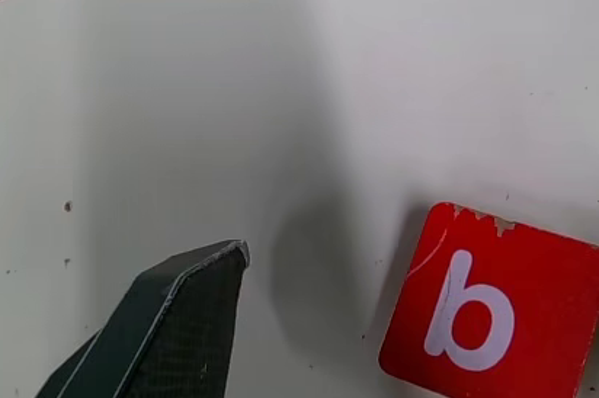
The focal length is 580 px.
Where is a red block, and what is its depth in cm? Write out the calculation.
Location: (502, 297)
Edge pixels: (404, 284), (589, 346)
Size in the image = √((589 - 404)² + (346 - 284)²) = 195 px
Actual size ≈ 3.0 cm
Distance from the camera = focal length · actual size / size in the image = 580 · 3.0 / 195 = 8.9 cm
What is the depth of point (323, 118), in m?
0.119
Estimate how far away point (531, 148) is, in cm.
10.9
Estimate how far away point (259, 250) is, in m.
0.115
